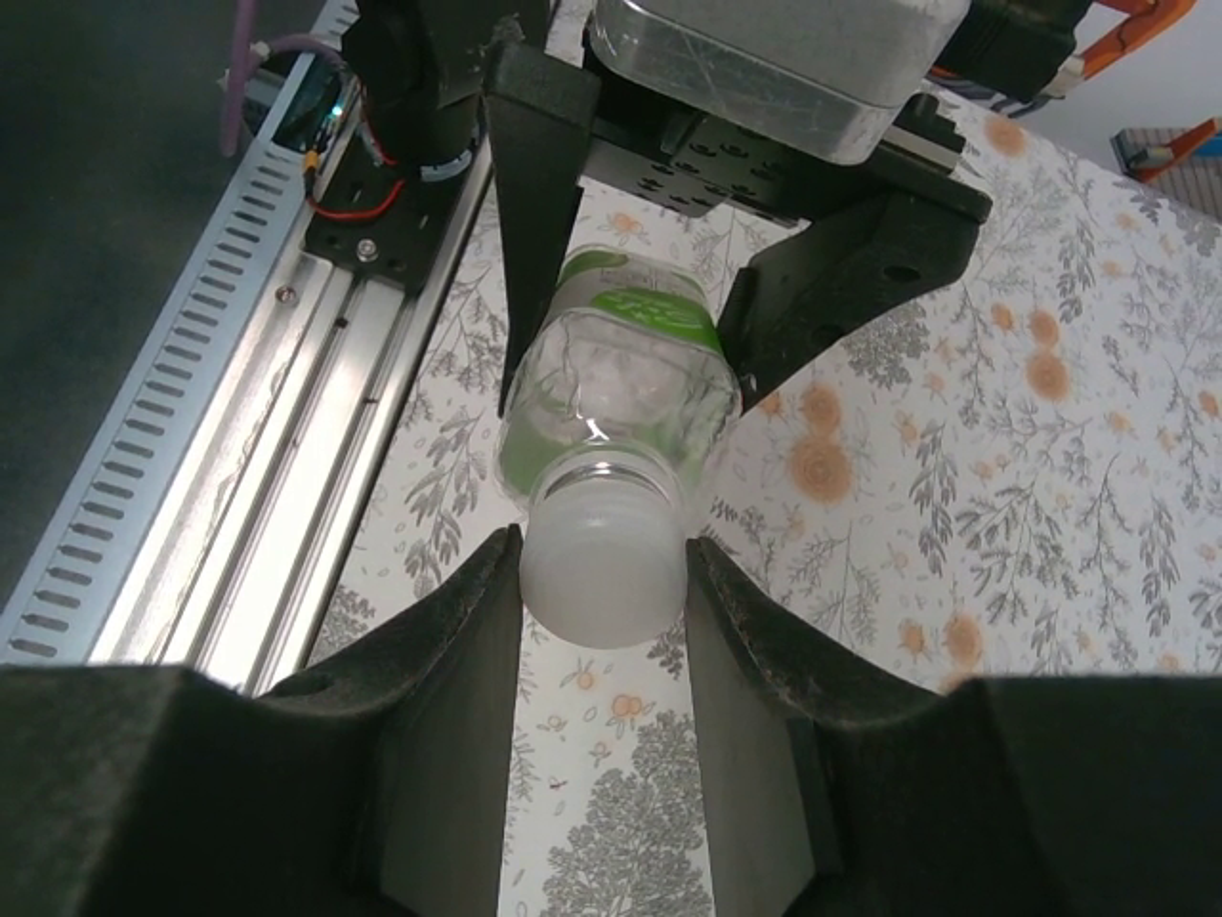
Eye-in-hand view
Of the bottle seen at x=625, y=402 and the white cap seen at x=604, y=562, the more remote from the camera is the bottle.
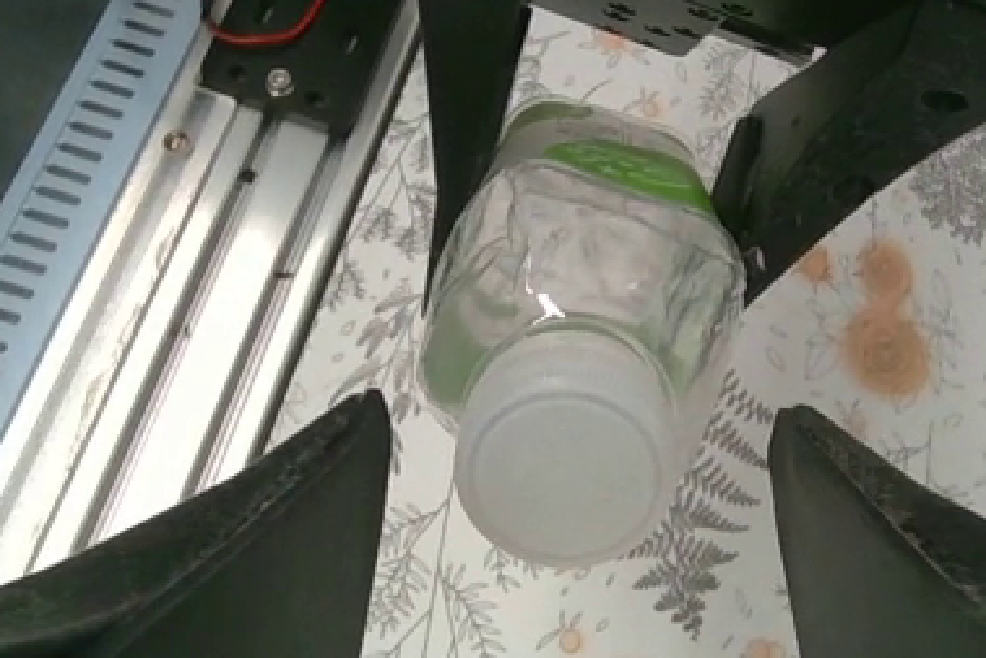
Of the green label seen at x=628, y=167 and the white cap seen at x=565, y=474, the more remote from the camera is the green label.
